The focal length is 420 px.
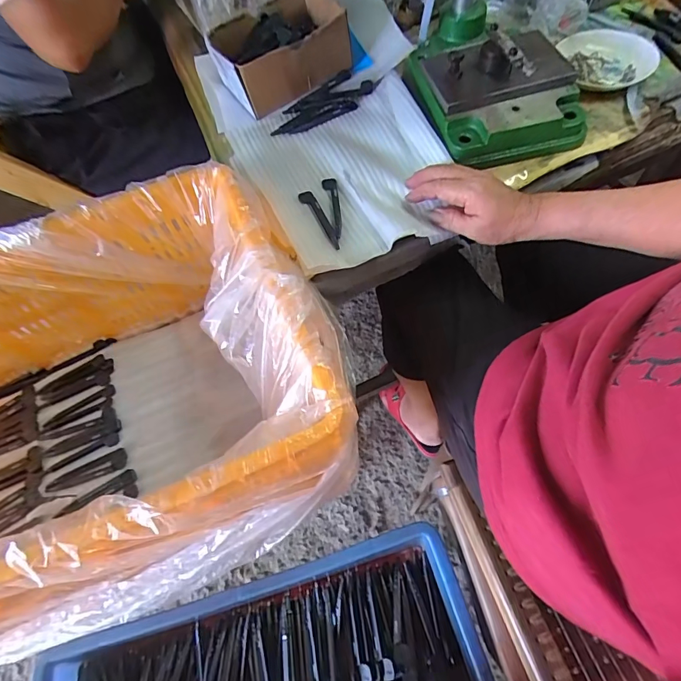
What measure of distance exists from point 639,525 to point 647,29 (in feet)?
2.075

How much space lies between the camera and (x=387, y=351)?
617 mm

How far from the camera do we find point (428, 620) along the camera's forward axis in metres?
0.452

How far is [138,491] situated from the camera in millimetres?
504

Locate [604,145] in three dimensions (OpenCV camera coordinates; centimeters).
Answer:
(28.7, -21.2, 46.1)

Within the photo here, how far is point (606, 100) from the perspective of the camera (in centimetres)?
48.2

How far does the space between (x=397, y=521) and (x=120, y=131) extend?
84.6 centimetres

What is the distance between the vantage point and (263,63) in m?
0.476

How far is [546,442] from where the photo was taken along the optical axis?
11.97 inches

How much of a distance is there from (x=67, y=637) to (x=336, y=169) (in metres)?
0.537

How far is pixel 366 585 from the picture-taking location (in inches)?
18.49

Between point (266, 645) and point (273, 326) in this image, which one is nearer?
point (273, 326)

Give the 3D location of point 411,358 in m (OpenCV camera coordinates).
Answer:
(0.104, 0.026, 0.623)

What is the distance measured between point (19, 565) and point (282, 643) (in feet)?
0.930

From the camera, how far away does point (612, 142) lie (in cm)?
46.1

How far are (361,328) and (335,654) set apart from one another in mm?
661

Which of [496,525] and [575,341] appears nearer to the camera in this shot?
[575,341]

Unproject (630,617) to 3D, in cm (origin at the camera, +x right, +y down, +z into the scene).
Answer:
(16.0, 15.3, 23.4)

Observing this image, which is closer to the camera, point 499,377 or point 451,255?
point 499,377

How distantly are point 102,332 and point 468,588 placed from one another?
2.390ft

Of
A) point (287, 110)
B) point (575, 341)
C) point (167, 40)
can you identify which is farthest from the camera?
point (167, 40)

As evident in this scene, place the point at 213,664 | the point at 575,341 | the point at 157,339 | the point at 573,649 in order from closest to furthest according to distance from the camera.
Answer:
the point at 575,341, the point at 573,649, the point at 213,664, the point at 157,339

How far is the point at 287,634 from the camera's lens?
454mm
